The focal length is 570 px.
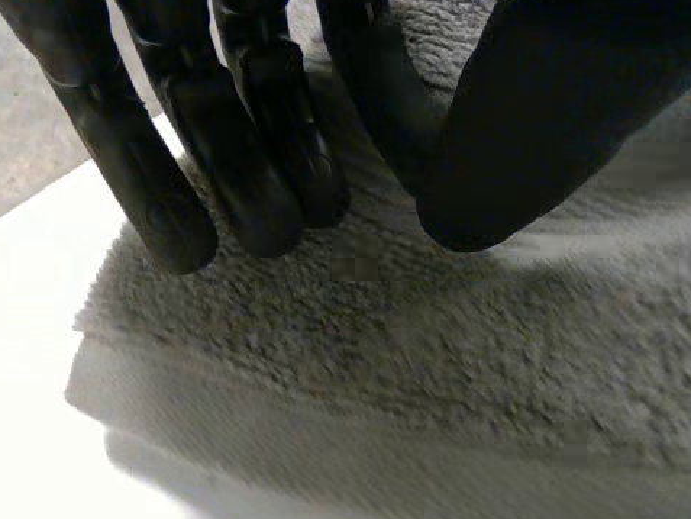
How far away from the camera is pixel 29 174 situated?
54.7cm

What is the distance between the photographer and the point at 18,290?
295 millimetres

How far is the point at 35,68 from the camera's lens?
1.749 feet

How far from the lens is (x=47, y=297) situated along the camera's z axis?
0.877 feet

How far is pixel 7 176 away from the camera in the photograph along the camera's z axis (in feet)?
1.762

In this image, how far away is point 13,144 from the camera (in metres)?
0.535

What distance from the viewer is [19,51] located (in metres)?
0.523

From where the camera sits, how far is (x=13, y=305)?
278 millimetres
